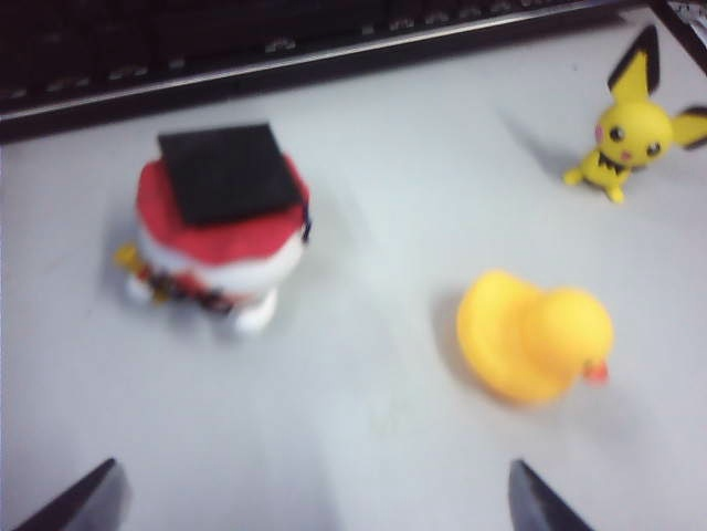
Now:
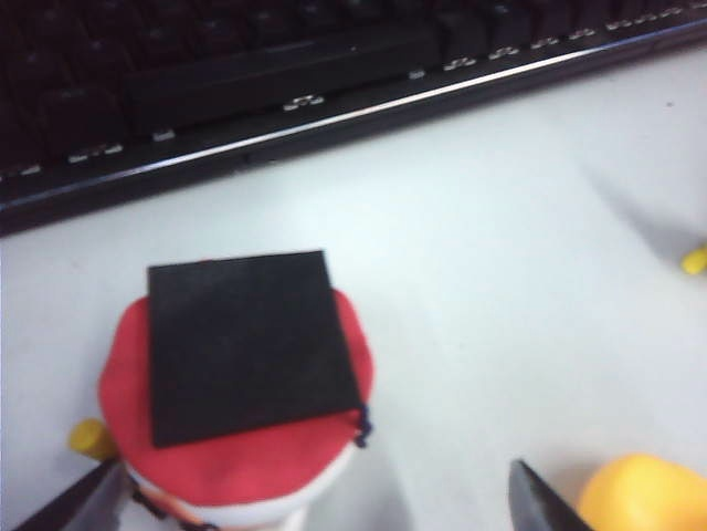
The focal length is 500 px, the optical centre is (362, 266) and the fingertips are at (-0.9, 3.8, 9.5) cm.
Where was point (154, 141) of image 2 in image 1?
[169, 67]
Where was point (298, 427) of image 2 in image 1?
[268, 221]
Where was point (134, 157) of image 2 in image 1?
[155, 77]
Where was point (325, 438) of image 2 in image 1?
[284, 227]
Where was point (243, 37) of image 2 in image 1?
out of view
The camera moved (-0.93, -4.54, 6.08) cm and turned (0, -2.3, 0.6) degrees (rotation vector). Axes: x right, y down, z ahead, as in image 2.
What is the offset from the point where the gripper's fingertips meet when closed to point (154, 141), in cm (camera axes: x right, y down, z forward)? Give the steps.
Match in image 1: (169, 67)
Lens distortion: small
With the camera's turn undone = (169, 67) rotated by (0, 2.3, -0.6) degrees = (190, 72)
Parallax in y = 72 - 141 = -69 px
Pixels from centre = 72 - 266 = -194 px
Depth = (focal length * move down - pixels from centre * move ahead) / parallax = (500 * (-4.54) - (-194) * 6.08) / (-69) = (-2270 - (-1179.52)) / (-69) = -1090.48 / (-69) = 15.8 cm
Right of the camera = (x - centre x) * depth / focal length = (154 - 362) * 15.8 / 500 = -6.6 cm
Down from the camera = (y - centre y) * depth / focal length = (141 - 266) * 15.8 / 500 = -4.0 cm
From the fingertips = (right, down, depth) - fingertips = (-6.6, -4.0, 15.8) - (-0.9, 3.8, 9.5) = (-5.7, -7.8, 6.3) cm
Between the fingers? no
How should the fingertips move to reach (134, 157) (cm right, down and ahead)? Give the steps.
Match in image 1: (155, 77)
Lens distortion: small
With the camera's turn undone = (155, 77) rotated by (0, 2.3, -0.6) degrees = (176, 82)
Parallax in y = 82 - 157 = -75 px
Pixels from centre = 82 - 266 = -184 px
Depth = (focal length * move down - pixels from centre * move ahead) / parallax = (500 * (-4.54) - (-184) * 6.08) / (-75) = (-2270 - (-1118.72)) / (-75) = -1151.28 / (-75) = 15.4 cm
Right of the camera = (x - centre x) * depth / focal length = (134 - 362) * 15.4 / 500 = -7.0 cm
Down from the camera = (y - centre y) * depth / focal length = (157 - 266) * 15.4 / 500 = -3.4 cm
From the fingertips = (right, down, depth) - fingertips = (-7.0, -3.4, 15.4) - (-0.9, 3.8, 9.5) = (-6.1, -7.2, 5.9) cm
Between the fingers? no
